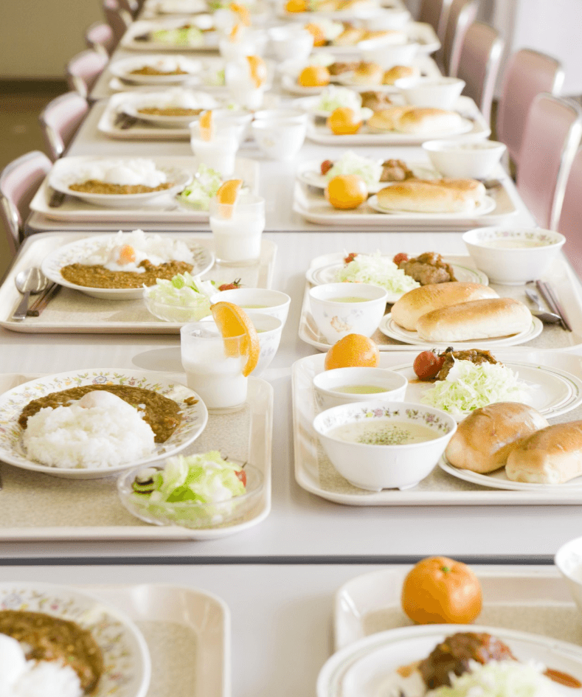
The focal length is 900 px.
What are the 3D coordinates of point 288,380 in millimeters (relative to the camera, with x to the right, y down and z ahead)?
(-3, 47, 1336)

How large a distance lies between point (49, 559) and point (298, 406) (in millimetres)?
421

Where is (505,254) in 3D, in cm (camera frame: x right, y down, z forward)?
(39, -17, 161)

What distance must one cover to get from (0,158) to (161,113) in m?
3.50

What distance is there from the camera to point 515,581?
0.87 m

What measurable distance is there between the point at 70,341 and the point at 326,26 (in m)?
2.94

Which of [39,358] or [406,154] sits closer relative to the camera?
[39,358]

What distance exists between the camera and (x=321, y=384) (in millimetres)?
1145

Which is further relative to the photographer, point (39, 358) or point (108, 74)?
point (108, 74)

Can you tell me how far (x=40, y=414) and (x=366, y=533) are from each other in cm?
43

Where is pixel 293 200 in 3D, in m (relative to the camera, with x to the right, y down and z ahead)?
(0.01, -0.36, 2.16)

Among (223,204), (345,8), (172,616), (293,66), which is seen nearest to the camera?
(172,616)

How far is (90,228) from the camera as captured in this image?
1.96m

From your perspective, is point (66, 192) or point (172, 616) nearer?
point (172, 616)

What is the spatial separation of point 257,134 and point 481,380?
4.70 feet

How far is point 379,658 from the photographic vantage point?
753mm

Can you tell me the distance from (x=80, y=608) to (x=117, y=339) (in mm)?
732

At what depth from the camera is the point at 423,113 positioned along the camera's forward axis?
2.63m

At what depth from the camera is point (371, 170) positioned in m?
2.15

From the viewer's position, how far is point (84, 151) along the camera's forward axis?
8.24 feet

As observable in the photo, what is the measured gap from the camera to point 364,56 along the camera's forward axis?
3.48 metres

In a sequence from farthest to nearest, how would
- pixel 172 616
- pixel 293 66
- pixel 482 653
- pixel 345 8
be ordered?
pixel 345 8
pixel 293 66
pixel 172 616
pixel 482 653

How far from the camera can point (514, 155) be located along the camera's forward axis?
3.29 meters
